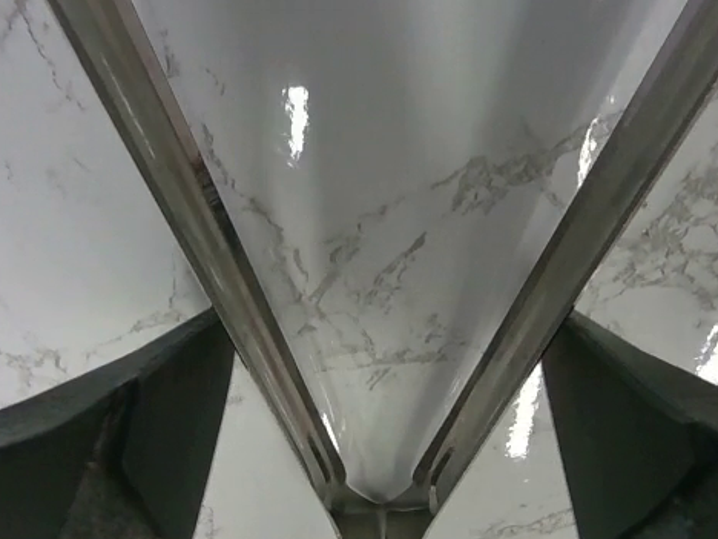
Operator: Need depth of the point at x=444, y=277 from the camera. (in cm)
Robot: 14
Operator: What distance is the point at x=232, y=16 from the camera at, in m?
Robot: 0.11
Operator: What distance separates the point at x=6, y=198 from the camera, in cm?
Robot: 14
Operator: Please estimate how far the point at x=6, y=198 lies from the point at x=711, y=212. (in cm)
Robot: 16
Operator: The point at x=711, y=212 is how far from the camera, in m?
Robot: 0.13
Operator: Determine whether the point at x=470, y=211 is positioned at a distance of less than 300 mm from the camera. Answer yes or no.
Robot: Yes.
